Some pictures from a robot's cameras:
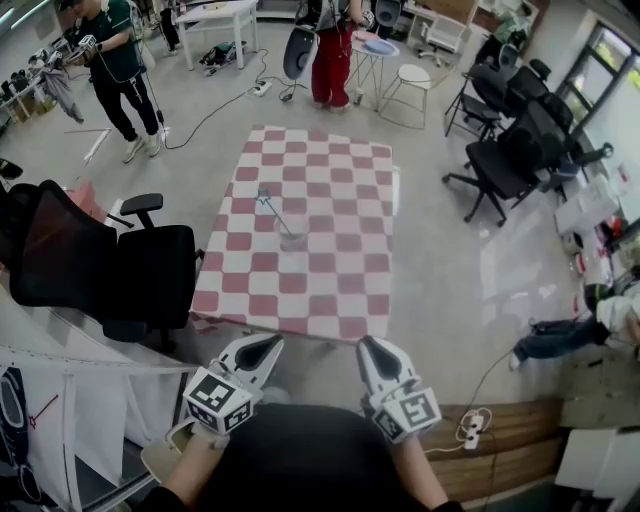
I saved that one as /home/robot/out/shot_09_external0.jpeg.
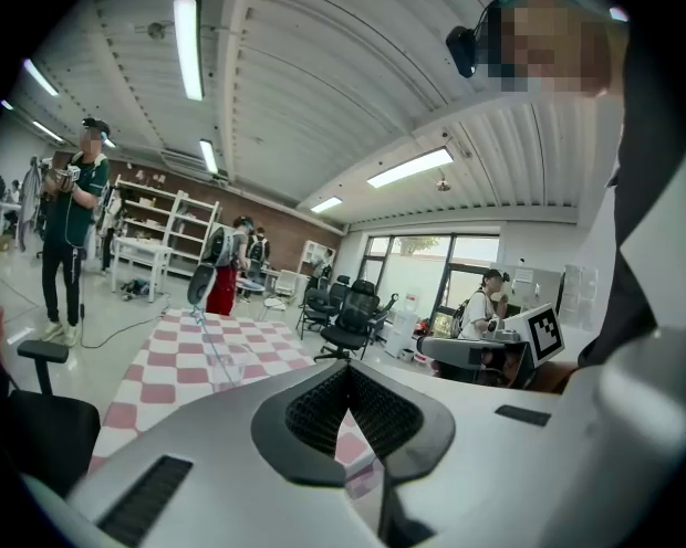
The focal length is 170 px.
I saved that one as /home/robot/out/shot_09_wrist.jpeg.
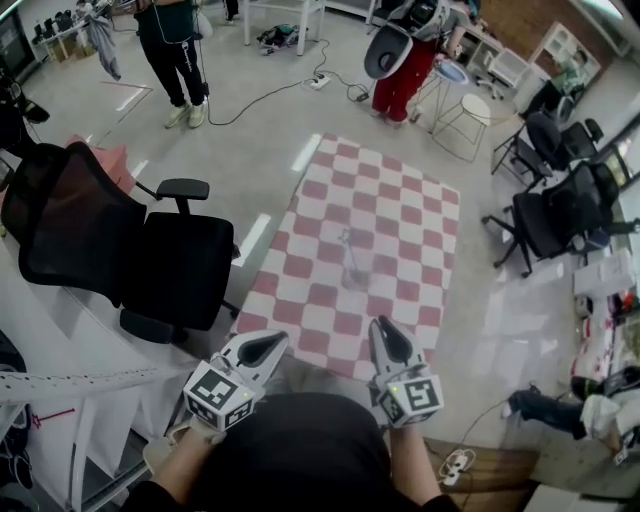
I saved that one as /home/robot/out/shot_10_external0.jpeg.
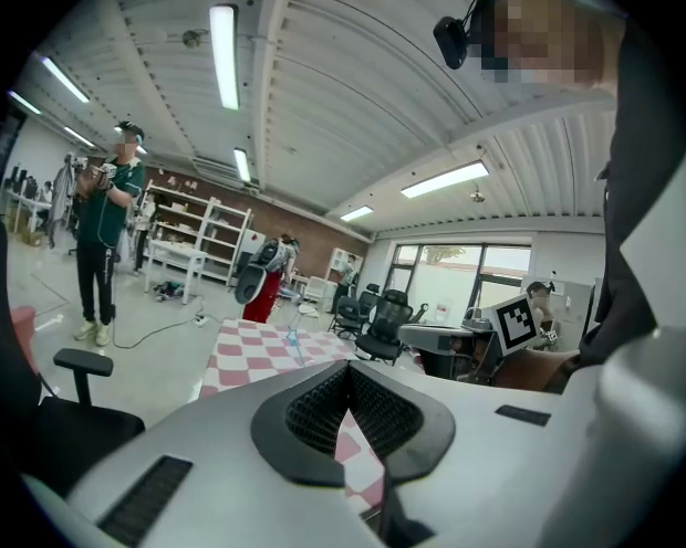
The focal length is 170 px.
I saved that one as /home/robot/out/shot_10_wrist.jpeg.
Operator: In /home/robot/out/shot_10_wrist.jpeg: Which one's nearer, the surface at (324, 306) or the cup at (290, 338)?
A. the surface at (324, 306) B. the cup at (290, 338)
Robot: B. the cup at (290, 338)
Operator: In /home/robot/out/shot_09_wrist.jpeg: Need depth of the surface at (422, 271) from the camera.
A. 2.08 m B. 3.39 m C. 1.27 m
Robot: B. 3.39 m
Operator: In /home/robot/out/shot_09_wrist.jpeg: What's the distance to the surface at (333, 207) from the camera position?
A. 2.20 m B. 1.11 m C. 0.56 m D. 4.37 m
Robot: D. 4.37 m
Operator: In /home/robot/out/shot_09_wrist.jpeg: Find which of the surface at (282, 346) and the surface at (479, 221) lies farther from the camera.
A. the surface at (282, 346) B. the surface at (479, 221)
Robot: B. the surface at (479, 221)
